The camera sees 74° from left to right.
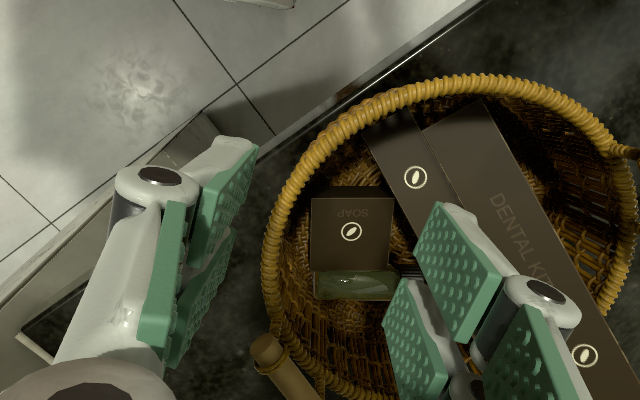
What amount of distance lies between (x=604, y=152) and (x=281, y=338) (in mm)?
189

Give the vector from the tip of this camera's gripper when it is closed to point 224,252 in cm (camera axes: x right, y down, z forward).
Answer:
(-3.1, -0.3, 0.3)

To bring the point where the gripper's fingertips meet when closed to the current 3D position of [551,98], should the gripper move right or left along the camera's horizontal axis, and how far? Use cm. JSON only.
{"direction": "right", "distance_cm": 10.4}

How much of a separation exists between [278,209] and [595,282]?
191mm

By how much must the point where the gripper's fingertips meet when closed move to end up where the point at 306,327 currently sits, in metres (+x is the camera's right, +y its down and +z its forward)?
(-0.010, 0.059, 0.131)

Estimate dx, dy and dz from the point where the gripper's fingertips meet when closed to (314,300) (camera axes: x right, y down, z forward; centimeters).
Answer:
(-0.5, 4.9, 15.9)

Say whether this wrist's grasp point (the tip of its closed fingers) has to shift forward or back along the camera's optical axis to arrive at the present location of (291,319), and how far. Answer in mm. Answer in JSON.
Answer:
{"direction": "forward", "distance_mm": 113}

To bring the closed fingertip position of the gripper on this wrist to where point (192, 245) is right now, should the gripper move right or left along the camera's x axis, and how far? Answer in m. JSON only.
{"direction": "left", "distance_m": 0.030}

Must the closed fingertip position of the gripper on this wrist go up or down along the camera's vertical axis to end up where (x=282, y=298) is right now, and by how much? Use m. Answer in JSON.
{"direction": "down", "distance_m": 0.035}

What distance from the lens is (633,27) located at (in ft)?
0.82

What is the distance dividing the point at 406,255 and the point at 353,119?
135mm

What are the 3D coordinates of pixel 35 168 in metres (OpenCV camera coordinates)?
(-0.708, -0.078, 1.048)

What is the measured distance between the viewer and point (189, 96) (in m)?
1.01

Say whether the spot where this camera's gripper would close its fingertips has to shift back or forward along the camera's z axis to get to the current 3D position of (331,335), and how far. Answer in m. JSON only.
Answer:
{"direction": "forward", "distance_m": 0.150}

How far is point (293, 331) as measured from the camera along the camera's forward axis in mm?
238

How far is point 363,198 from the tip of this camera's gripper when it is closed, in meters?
0.12

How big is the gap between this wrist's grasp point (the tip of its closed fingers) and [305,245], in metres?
0.15

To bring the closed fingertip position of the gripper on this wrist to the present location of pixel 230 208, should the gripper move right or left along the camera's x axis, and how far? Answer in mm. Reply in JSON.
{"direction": "left", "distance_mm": 25}

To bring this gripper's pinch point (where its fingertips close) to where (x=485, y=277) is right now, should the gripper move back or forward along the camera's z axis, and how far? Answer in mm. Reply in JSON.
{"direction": "back", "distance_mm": 33}

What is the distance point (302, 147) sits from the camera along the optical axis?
10.29 inches
